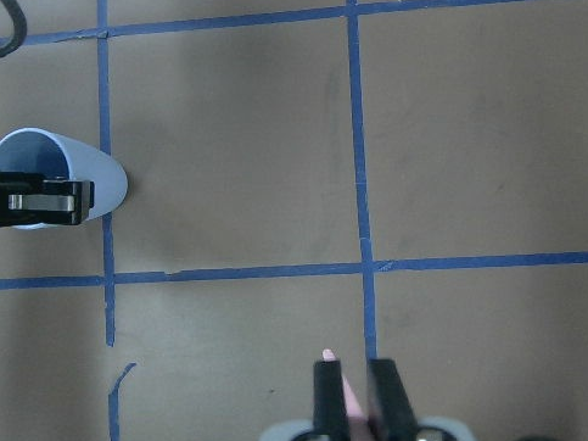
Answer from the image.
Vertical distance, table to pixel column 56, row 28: 0.0 cm
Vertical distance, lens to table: 51.8 cm
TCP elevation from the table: 35.6 cm
